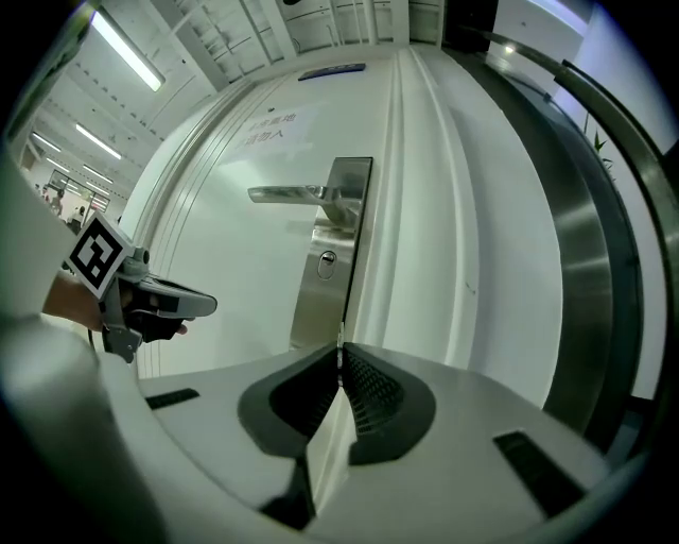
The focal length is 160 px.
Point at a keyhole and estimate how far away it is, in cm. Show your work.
Location: (327, 260)
Edges: (323, 278), (330, 250)
Apparent size = √((330 - 323)² + (278 - 250)²) = 29 px
True size ≈ 4.0 cm
Distance = focal length · true size / apparent size = 160 · 4.0 / 29 = 22.1 cm
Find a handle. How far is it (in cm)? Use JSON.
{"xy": [292, 194], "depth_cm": 18.8}
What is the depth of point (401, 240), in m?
0.180
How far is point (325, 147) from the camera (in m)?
0.290
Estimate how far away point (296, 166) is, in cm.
29.1
